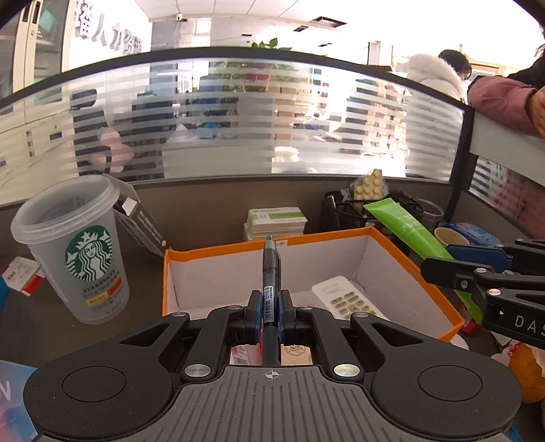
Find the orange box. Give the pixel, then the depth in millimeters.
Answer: (414, 269), 284 mm
